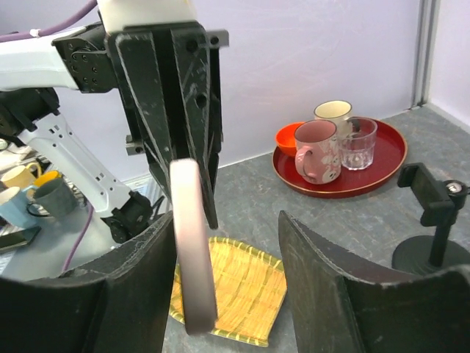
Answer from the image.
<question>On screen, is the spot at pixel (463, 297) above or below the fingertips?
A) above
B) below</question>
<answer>B</answer>
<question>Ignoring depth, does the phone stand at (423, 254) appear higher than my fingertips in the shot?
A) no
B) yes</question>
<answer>A</answer>
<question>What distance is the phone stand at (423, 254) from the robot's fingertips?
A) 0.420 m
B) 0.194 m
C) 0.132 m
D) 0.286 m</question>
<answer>A</answer>
